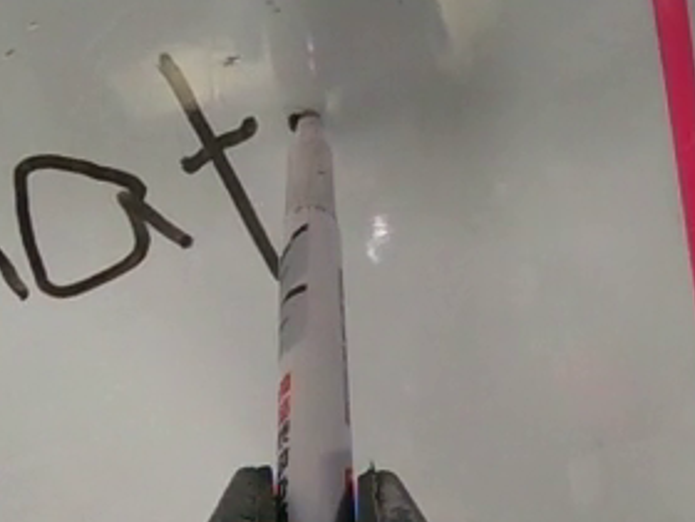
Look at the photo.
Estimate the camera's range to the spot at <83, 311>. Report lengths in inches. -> The depth is 8.5 inches.
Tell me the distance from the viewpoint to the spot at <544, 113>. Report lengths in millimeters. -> About 198 millimeters from the camera.
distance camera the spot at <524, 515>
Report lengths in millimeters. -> 262 millimeters from the camera.
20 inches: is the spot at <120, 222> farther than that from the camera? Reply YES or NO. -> NO
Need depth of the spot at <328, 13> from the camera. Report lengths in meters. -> Roughly 0.185 meters.
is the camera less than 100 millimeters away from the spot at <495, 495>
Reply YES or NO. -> NO
